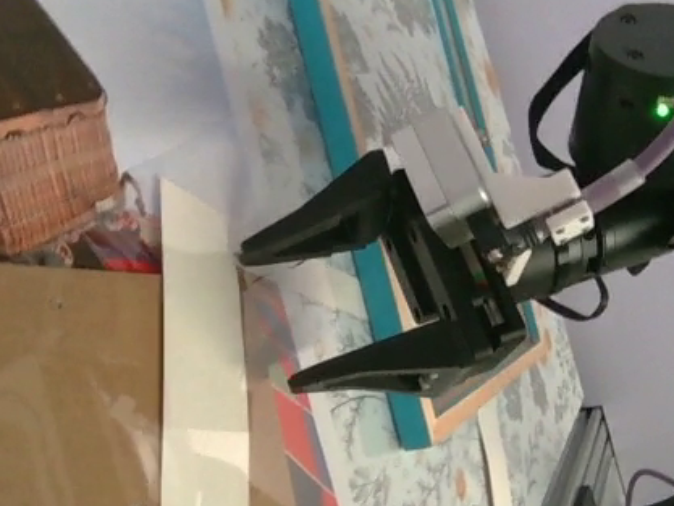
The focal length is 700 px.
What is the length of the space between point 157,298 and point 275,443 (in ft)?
0.299

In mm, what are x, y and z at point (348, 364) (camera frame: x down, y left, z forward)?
(49, -5, 301)

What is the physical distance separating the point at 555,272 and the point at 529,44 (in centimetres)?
68.9

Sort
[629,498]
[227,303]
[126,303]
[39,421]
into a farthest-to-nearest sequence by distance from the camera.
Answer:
[629,498] > [227,303] > [126,303] > [39,421]

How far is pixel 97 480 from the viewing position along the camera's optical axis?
23.2cm

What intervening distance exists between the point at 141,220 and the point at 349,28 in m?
0.299

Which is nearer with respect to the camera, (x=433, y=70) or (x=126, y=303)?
(x=126, y=303)

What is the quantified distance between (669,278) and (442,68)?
1.439 ft

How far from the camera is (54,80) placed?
26.8 cm

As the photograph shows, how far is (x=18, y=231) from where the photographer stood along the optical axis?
0.236 metres

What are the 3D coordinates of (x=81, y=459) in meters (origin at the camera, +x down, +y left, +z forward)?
(0.069, 0.085, 0.230)

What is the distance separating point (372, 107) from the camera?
528 millimetres

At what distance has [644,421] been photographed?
950 mm

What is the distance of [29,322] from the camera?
8.92 inches

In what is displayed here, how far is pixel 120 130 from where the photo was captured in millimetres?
291

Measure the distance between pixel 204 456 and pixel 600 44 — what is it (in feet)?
0.747

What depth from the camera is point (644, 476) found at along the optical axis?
96.0 centimetres

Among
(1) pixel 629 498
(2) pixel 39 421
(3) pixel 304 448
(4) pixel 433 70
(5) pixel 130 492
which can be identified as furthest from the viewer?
(1) pixel 629 498

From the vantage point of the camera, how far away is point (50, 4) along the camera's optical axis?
27.7 cm

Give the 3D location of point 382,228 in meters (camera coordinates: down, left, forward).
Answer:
(-0.011, -0.022, 0.334)

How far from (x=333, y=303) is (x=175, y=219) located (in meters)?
0.130

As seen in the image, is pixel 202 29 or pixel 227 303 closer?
pixel 227 303
